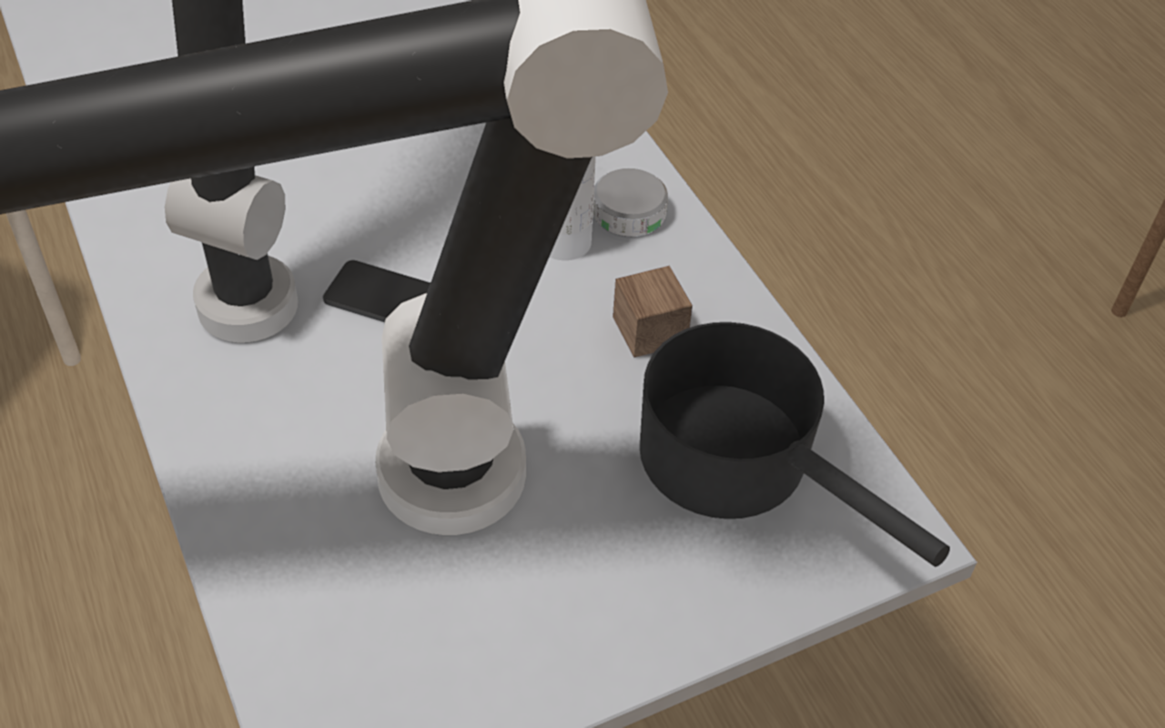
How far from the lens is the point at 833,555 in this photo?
126.7 centimetres

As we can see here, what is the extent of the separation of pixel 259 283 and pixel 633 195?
42.6cm

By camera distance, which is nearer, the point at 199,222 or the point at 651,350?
the point at 199,222

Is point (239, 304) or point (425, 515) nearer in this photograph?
point (425, 515)

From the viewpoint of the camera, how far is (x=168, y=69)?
922mm

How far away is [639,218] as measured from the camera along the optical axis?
4.957 feet

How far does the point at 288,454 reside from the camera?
1.322 meters

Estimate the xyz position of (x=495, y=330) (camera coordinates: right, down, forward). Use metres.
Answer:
(-0.071, -0.027, 1.103)

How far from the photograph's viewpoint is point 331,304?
1.446 m

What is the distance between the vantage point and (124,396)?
2.221 metres

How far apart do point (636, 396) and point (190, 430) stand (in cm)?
44.4

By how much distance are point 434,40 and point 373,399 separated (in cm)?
53.6

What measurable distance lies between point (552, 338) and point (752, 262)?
1.107m

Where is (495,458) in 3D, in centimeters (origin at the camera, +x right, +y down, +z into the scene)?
(-8.2, 8.9, 128.4)

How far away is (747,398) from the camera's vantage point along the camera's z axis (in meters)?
1.382

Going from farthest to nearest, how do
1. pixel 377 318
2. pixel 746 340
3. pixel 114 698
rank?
pixel 114 698 → pixel 377 318 → pixel 746 340

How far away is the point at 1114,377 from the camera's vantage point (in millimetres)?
2321

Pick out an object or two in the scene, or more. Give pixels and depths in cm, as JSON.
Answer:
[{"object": "cube", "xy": [650, 308], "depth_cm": 138.1}]
